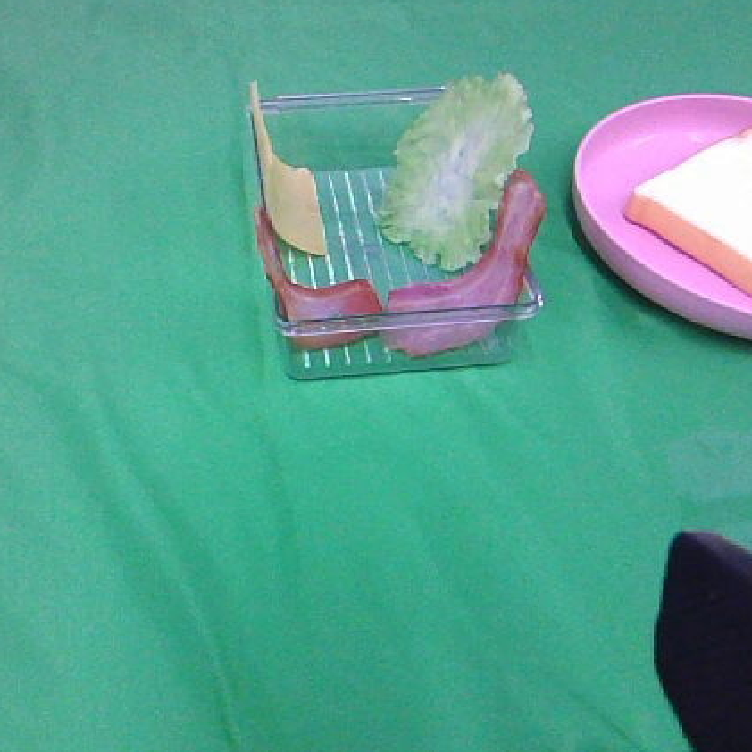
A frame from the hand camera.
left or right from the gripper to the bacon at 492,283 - right
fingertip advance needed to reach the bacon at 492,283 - 364 millimeters
